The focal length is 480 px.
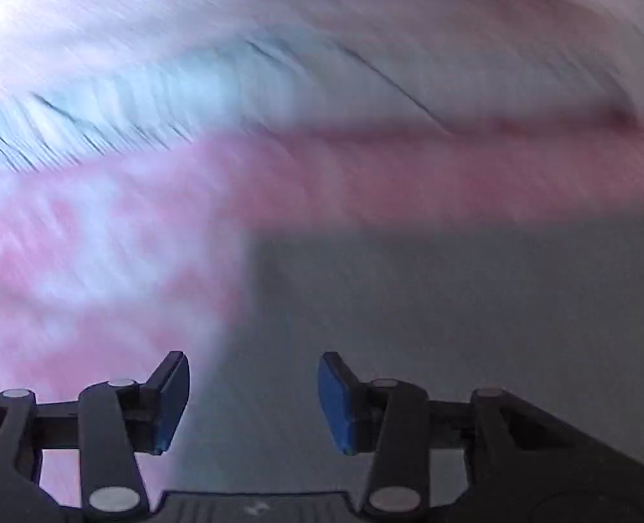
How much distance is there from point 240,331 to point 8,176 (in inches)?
8.38

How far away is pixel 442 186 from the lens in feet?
1.03

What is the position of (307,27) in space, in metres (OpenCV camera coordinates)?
(-0.005, -0.136, 0.261)

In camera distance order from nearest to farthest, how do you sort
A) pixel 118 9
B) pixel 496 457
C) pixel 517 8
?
1. pixel 496 457
2. pixel 118 9
3. pixel 517 8

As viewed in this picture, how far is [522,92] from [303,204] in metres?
0.19

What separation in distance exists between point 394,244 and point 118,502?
0.23 metres

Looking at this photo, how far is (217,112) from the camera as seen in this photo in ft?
0.96

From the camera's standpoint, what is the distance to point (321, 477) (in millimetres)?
191

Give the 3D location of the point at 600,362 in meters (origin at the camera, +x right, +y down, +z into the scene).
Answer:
(0.151, 0.054, 0.227)

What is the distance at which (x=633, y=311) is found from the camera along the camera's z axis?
0.25 metres

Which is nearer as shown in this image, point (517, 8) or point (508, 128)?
point (517, 8)

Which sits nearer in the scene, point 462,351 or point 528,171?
point 462,351

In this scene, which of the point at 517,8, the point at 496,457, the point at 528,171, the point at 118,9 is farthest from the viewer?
the point at 528,171

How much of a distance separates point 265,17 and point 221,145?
0.10 meters

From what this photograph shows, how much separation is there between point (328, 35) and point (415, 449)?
0.823 feet

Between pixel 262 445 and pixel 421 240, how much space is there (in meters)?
0.15

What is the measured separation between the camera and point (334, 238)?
27.6 centimetres

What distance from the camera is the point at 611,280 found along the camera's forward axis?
0.26 metres

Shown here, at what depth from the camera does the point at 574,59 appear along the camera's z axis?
1.018 feet

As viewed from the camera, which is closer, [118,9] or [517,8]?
[118,9]

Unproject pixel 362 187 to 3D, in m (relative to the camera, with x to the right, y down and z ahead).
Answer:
(0.026, -0.047, 0.309)

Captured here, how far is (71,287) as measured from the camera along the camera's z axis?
0.832 ft

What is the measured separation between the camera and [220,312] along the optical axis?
9.62 inches
